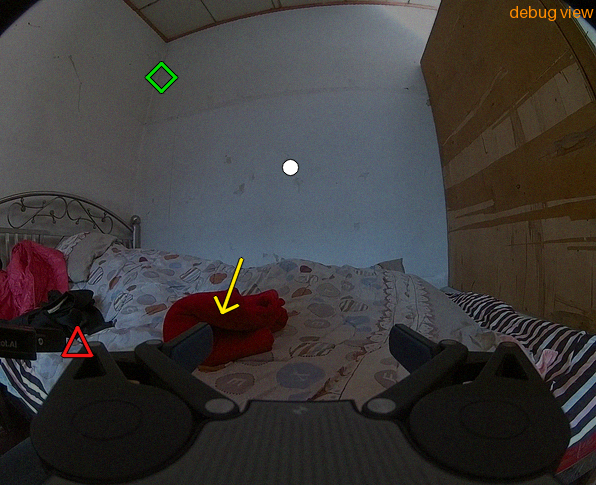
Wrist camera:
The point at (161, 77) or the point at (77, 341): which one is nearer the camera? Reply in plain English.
The point at (161, 77) and the point at (77, 341) differ in depth, and the closer of them is the point at (77, 341).
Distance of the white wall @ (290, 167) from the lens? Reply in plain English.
The camera sees the white wall @ (290, 167) at a depth of 5.9 feet.
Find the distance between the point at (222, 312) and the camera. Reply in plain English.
Relative to the camera, the point at (222, 312) sits at a depth of 1.4 feet.
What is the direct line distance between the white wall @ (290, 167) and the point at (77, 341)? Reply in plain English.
The actual distance between the white wall @ (290, 167) and the point at (77, 341) is close to 5.3 feet.
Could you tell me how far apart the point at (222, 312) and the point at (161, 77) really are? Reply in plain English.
The point at (222, 312) and the point at (161, 77) are 8.9 feet apart.
